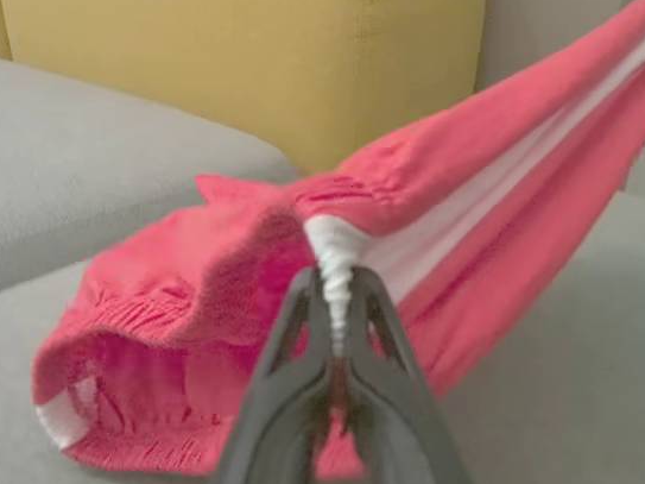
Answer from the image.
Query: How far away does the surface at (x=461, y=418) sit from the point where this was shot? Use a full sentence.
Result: The z-distance from the camera to the surface at (x=461, y=418) is 9.6 inches.
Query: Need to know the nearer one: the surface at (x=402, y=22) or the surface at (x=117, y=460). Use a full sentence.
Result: Between the surface at (x=402, y=22) and the surface at (x=117, y=460), the lens is nearest to the surface at (x=117, y=460).
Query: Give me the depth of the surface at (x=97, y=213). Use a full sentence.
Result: The z-distance from the camera to the surface at (x=97, y=213) is 22.1 inches.
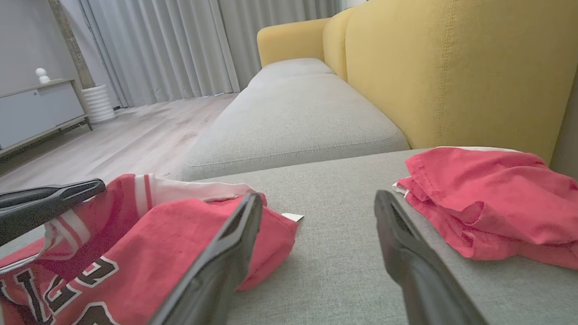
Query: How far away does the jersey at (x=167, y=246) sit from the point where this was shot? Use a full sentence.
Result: The z-distance from the camera to the jersey at (x=167, y=246) is 8.6 inches.
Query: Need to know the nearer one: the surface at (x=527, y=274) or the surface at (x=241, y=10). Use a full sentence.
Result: Between the surface at (x=527, y=274) and the surface at (x=241, y=10), the lens is nearest to the surface at (x=527, y=274).
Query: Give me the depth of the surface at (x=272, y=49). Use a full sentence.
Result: The z-distance from the camera to the surface at (x=272, y=49) is 108.6 inches.
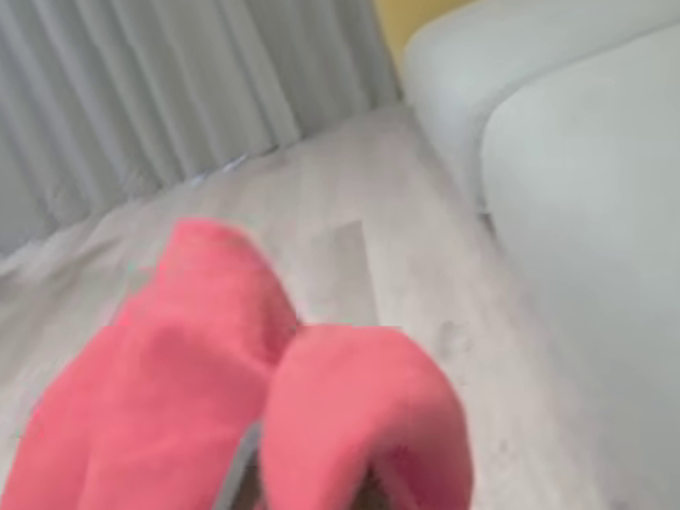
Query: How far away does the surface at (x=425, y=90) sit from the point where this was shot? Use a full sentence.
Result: The z-distance from the camera to the surface at (x=425, y=90) is 83.0 inches.
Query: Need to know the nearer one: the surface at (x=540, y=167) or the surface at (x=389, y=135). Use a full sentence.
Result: Between the surface at (x=540, y=167) and the surface at (x=389, y=135), the lens is nearest to the surface at (x=540, y=167).
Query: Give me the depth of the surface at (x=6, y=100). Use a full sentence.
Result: The z-distance from the camera to the surface at (x=6, y=100) is 137.3 inches.
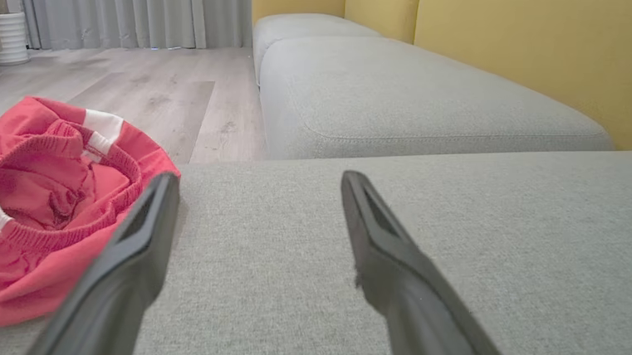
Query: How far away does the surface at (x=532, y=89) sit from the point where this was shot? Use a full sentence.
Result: The z-distance from the camera to the surface at (x=532, y=89) is 39.9 inches.
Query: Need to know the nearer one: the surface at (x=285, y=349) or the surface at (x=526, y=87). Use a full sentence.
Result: Between the surface at (x=285, y=349) and the surface at (x=526, y=87), the lens is nearest to the surface at (x=285, y=349).
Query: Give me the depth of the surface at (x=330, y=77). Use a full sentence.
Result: The z-distance from the camera to the surface at (x=330, y=77) is 36.2 inches.
